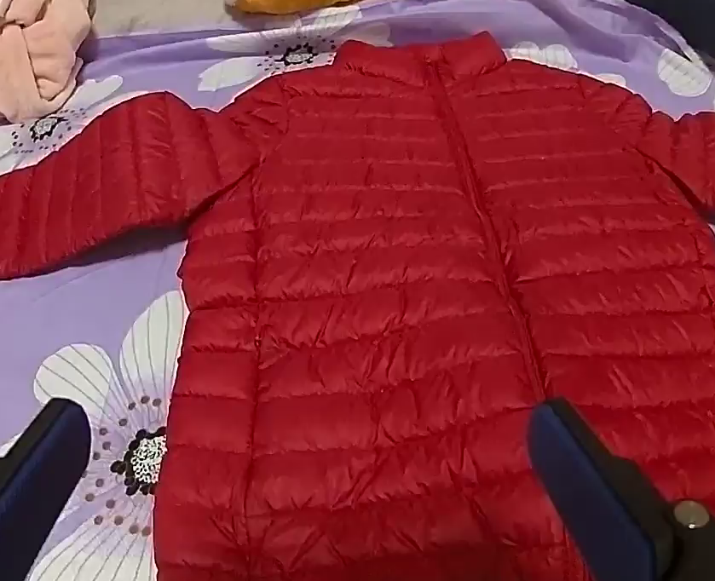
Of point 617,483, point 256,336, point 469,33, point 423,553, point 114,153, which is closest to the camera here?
point 617,483

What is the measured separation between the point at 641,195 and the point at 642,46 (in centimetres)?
29.6

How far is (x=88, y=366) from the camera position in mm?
287

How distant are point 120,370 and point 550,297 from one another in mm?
258

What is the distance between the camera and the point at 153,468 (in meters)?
0.244

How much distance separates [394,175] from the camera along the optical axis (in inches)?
15.09

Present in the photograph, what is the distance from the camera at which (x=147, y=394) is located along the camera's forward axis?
27.7cm

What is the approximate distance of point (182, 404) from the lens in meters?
0.252

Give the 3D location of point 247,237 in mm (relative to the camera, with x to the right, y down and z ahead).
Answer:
(-72, -35, 339)

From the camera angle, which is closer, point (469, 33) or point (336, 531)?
point (336, 531)

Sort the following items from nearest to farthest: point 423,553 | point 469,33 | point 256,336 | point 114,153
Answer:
point 423,553 → point 256,336 → point 114,153 → point 469,33

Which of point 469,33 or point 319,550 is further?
point 469,33

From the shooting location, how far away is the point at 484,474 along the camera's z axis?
224mm

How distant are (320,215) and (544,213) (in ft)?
0.516

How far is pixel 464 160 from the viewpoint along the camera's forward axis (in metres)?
0.395

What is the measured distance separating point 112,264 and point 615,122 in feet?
1.414

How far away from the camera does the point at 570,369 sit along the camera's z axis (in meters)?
0.261

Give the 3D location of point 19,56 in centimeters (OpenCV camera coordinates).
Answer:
(-40.2, -27.6, 48.8)

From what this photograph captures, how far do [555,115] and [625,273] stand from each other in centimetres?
17.9

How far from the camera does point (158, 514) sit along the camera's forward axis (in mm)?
208

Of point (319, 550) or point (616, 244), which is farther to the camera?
point (616, 244)

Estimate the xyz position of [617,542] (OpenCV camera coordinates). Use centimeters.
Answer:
(4.5, 4.4, 7.5)

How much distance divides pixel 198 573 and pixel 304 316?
0.152m
